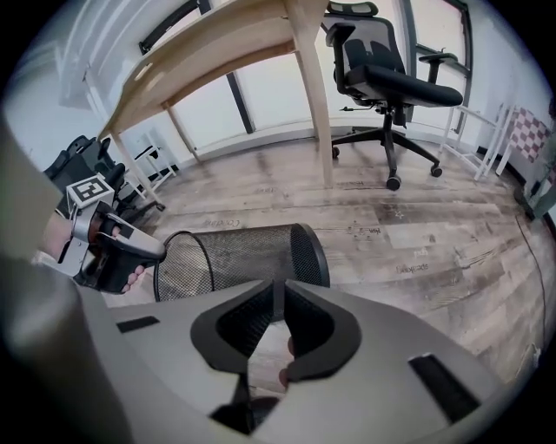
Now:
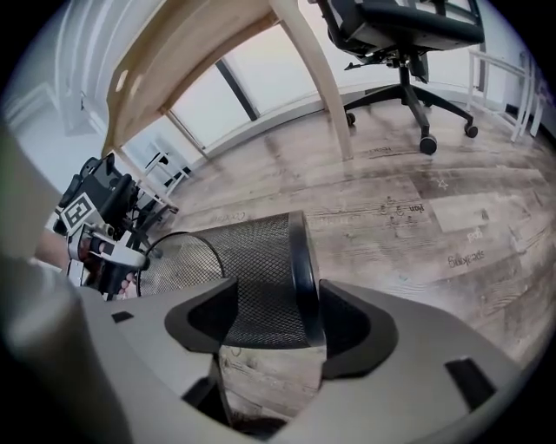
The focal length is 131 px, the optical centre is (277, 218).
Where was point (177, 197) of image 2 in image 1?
[162, 194]
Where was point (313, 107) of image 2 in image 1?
[305, 133]
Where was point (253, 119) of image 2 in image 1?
[249, 132]
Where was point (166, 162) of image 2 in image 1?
[156, 156]
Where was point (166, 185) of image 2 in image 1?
[150, 179]
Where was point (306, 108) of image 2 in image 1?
[299, 133]
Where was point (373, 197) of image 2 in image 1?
[344, 220]
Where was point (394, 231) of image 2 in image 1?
[356, 245]
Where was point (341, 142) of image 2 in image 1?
[325, 172]
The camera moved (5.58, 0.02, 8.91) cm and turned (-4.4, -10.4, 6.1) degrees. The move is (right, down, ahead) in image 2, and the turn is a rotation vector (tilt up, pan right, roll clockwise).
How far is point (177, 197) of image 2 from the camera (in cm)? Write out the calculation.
Same point in image 1: (162, 194)
Lens distortion: too large to triangulate
Depth ≈ 111.0 cm
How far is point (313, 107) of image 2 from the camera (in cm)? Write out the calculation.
Same point in image 1: (305, 133)
Lens distortion: too large to triangulate
Depth ≈ 74.8 cm
